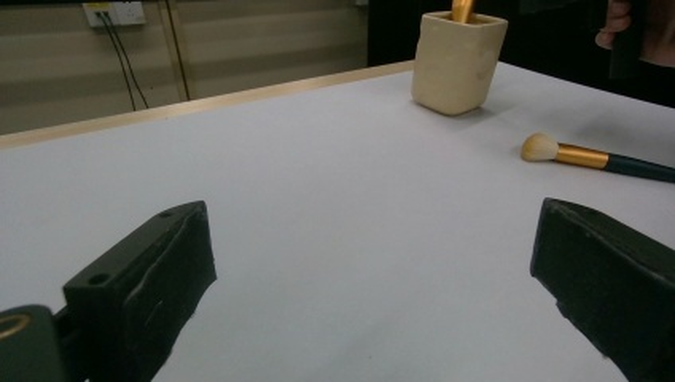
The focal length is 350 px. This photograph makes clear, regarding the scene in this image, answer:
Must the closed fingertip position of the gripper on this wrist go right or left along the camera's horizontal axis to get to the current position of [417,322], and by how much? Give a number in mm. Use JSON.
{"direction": "right", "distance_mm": 36}

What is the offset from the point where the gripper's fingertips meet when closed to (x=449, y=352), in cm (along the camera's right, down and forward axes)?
(5.0, 7.9, 7.1)

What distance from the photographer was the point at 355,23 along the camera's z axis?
1.77 m

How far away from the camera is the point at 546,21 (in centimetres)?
84.2

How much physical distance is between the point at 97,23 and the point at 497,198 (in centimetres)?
138.3

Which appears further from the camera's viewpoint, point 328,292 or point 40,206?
point 40,206

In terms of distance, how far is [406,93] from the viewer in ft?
1.65

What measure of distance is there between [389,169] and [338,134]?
0.278 ft

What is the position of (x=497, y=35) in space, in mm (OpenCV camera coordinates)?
(185, -181, 399)

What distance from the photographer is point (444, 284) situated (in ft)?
0.73

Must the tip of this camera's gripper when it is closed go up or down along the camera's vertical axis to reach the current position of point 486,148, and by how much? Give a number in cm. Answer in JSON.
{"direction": "up", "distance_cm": 5.4}

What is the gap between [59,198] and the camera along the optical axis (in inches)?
11.00

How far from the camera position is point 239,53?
1.51 meters

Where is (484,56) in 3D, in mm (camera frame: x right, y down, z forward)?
(170, -157, 399)

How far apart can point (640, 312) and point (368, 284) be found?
0.16 meters

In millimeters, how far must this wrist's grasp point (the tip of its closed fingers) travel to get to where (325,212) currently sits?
163

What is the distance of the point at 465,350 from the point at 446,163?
0.20m

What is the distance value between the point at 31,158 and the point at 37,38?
1098 mm

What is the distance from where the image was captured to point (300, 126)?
0.40 meters

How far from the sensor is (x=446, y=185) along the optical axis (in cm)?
31.2

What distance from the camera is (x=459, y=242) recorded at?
25.3cm

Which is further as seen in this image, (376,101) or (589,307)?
(376,101)

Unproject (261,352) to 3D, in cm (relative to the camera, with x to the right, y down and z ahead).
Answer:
(-4.0, 8.5, 18.1)

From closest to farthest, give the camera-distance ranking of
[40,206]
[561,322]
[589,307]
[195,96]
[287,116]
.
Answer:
1. [589,307]
2. [561,322]
3. [40,206]
4. [287,116]
5. [195,96]

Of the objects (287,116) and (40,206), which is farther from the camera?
(287,116)

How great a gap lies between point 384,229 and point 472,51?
9.94 inches

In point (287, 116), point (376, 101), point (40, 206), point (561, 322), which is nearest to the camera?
point (561, 322)
